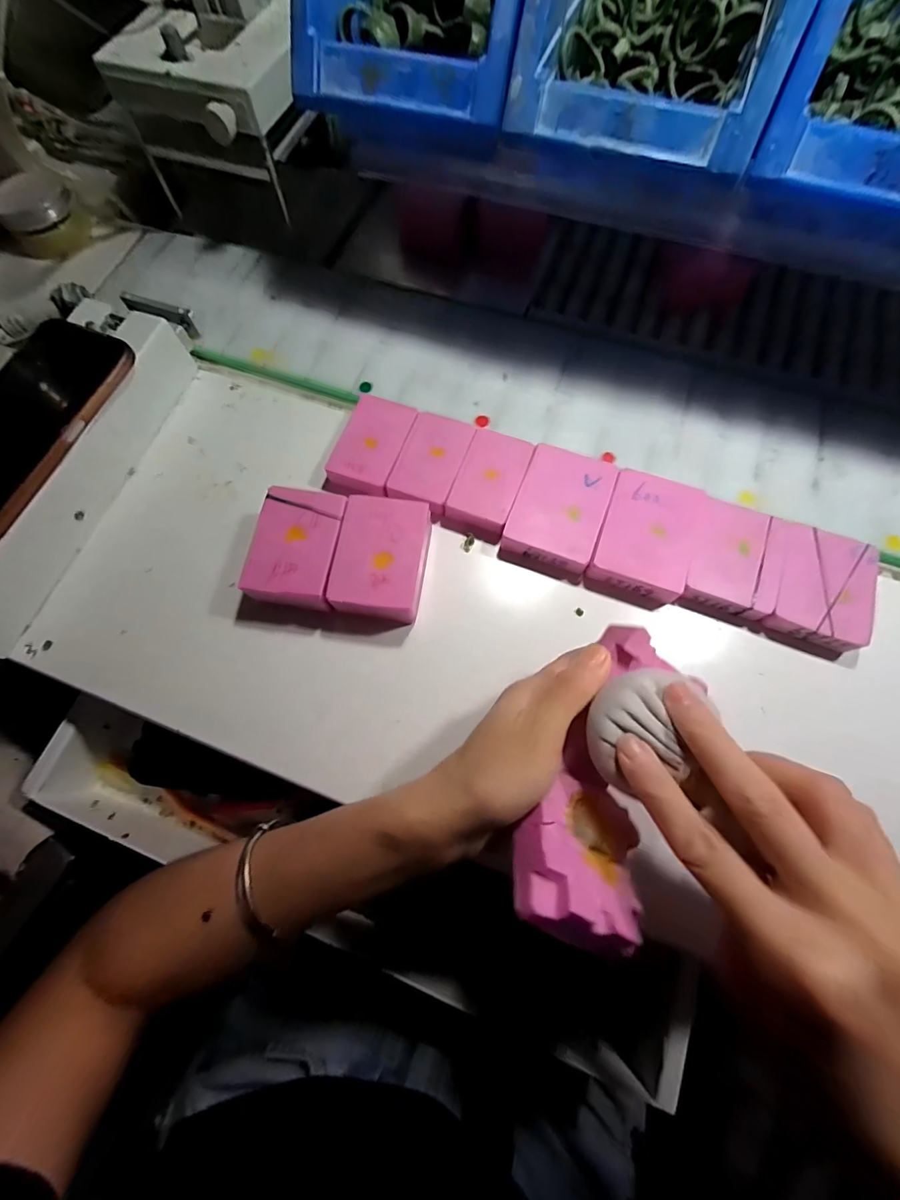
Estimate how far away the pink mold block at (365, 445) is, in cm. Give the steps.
Edge pixels: (387, 400), (348, 494)
Actual span ≈ 7.3 cm
Span in pixels = √((387 − 348)² + (494 − 400)²) = 102 px
Focal length ≈ 450 px
Distance = focal length × actual span / span in pixels = 450 × 7.3 / 102 = 32.2 cm
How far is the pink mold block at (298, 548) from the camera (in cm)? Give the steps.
Edge pixels: (300, 489), (282, 606)
Actual span ≈ 7.8 cm
Span in pixels = √((300 − 282)² + (606 − 489)²) = 118 px
Distance = focal length × actual span / span in pixels = 450 × 7.8 / 118 = 29.7 cm
